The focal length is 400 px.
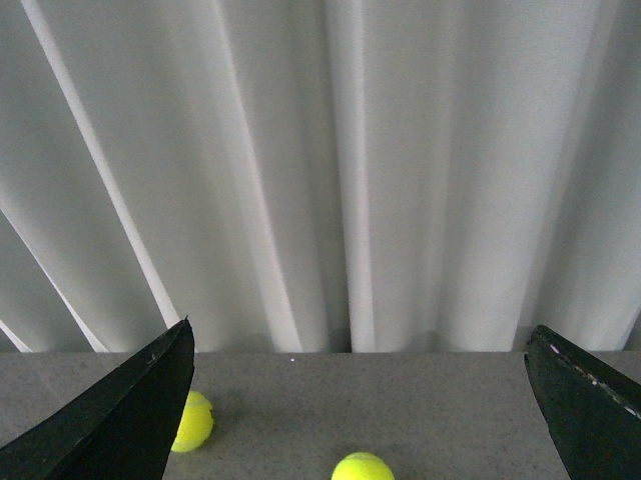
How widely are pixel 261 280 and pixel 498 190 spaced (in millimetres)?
318

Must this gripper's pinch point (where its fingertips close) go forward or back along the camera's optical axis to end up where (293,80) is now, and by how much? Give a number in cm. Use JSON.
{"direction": "forward", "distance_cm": 29.6}

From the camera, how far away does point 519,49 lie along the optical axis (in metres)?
0.357

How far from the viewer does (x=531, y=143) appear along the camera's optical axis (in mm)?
394

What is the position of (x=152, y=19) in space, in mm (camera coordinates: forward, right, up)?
(384, -164, 220)

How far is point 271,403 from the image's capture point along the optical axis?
547mm

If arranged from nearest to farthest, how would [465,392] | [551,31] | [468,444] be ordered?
[551,31] < [468,444] < [465,392]

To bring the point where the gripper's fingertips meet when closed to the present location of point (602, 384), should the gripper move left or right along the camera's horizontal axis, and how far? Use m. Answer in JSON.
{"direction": "right", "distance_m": 0.046}

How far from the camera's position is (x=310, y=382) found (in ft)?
1.870

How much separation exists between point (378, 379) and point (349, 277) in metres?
0.158

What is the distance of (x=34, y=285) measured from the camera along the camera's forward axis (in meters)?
0.598

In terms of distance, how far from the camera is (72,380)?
0.613 metres

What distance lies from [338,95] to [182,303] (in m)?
0.354

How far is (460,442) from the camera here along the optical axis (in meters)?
0.476

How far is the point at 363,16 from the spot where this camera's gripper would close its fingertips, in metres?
0.324

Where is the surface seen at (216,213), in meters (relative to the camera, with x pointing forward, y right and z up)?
(0.524, -0.137, 0.041)

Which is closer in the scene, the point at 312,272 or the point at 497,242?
the point at 497,242

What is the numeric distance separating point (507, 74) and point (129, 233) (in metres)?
0.450

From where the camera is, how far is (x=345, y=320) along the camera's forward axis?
0.605m

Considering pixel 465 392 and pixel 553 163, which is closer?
pixel 553 163

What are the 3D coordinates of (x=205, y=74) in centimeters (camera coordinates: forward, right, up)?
(41.1, -11.9, 17.7)

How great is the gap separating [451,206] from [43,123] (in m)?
0.485

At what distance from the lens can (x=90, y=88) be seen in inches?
15.23

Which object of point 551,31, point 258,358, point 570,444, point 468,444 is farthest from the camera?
point 258,358

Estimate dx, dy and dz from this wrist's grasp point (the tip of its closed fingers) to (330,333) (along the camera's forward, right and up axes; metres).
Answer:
(0.516, 0.006, -0.114)

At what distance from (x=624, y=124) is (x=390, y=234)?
0.267m

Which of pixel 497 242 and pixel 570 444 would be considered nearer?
pixel 570 444
